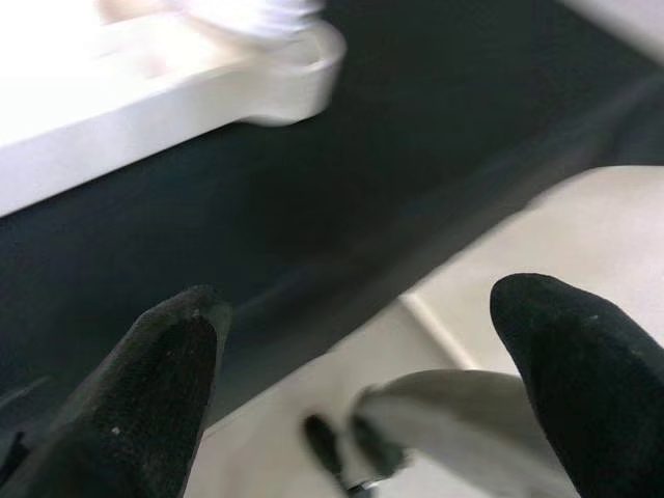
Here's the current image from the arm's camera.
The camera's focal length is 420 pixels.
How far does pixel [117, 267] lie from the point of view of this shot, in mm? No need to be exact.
The depth is 175 millimeters.
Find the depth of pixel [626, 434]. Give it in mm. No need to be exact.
Looks like 62 millimeters.
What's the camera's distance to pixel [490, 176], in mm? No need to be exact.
Around 271 millimeters.
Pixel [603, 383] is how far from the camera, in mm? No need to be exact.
Looks like 67 millimeters.
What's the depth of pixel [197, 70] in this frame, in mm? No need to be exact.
Approximately 193 millimeters.
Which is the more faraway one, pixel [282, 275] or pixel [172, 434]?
Pixel [282, 275] lies farther out.
